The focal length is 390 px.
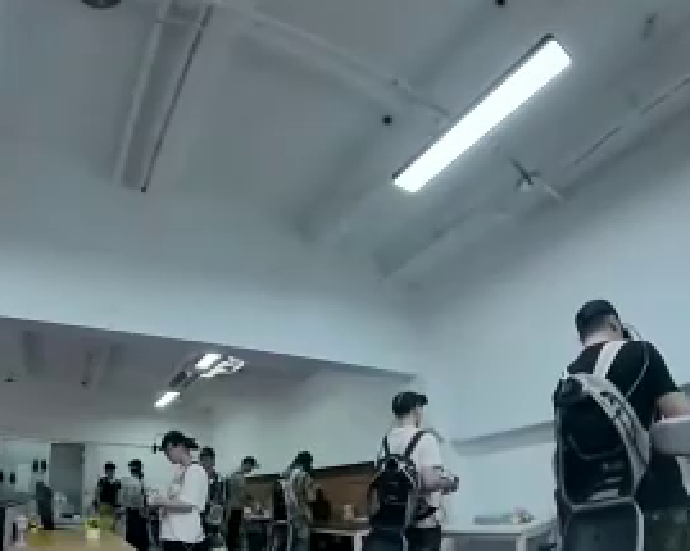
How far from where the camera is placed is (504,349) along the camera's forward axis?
3.385m

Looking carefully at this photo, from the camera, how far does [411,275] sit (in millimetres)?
4156

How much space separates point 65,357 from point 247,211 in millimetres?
3113

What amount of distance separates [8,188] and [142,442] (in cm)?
392.2

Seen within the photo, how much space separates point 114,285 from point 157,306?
0.333 m

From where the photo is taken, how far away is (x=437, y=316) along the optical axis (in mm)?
3985

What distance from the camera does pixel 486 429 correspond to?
10.795 ft

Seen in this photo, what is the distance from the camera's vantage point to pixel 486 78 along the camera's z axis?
2662mm

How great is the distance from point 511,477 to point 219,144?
3.504m

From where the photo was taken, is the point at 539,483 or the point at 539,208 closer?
the point at 539,483

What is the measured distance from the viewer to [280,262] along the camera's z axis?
10.917 ft

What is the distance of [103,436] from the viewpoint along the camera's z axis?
165.93 inches

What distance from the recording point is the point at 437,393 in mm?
3748

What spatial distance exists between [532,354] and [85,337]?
337.8 centimetres

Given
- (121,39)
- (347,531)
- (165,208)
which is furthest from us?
(347,531)

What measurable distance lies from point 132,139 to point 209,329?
1.489 metres

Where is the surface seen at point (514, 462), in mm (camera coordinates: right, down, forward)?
(1495, 1445, 3088)

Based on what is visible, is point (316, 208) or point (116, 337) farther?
point (316, 208)

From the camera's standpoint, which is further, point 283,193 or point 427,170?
point 283,193

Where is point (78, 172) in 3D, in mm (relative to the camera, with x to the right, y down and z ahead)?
(-1924, -900, 2523)

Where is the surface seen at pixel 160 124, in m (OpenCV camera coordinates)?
(-1.147, -1.075, 2.417)

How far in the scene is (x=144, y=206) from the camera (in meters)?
2.750

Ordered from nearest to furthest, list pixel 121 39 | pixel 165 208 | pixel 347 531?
pixel 121 39, pixel 165 208, pixel 347 531
